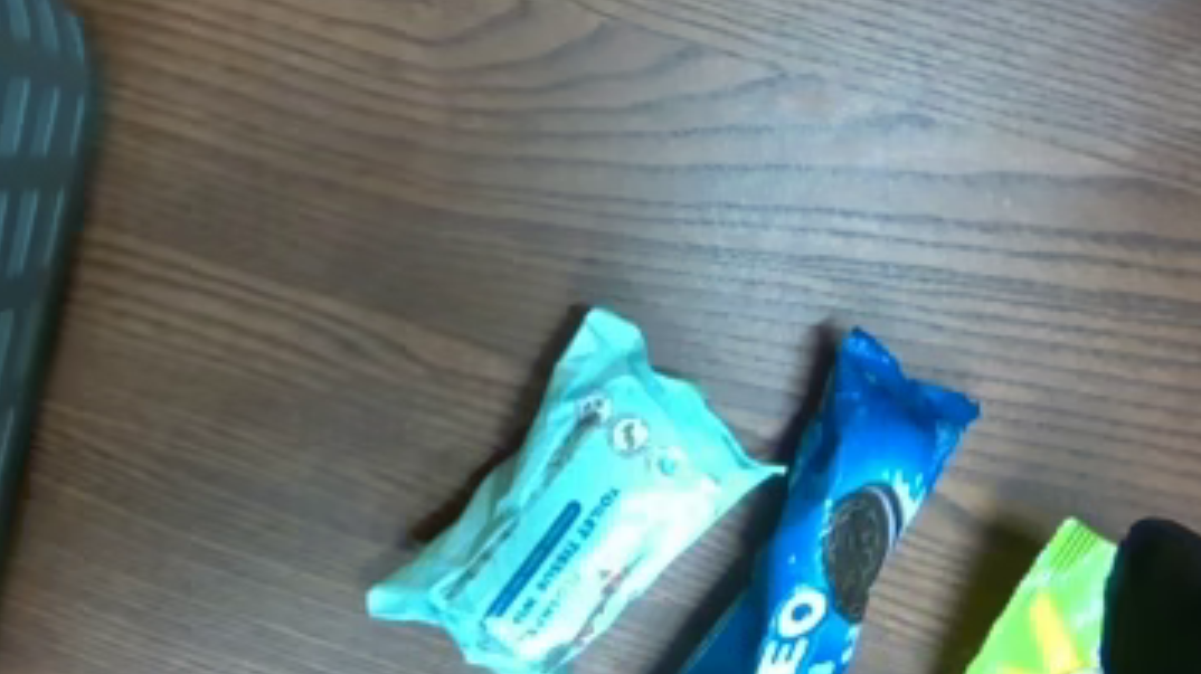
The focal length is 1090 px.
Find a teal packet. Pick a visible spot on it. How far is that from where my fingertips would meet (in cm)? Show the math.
Where the fingertips would meet: pixel (508, 580), depth ≈ 9.5 cm
Teal packet: pixel (629, 471), depth ≈ 35.7 cm
Forward = object depth - fingertip depth = 35.7 - 9.5 = 26.2 cm
Right of the fingertips ≈ 3.7 cm
Down from the fingertips ≈ 5.7 cm
Straight-line distance = √(forward² + right² + down²) = √(26.2² + 3.7² + 5.7²) = 27.1 cm
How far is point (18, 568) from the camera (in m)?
0.40
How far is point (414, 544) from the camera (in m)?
0.39
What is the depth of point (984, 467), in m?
0.39
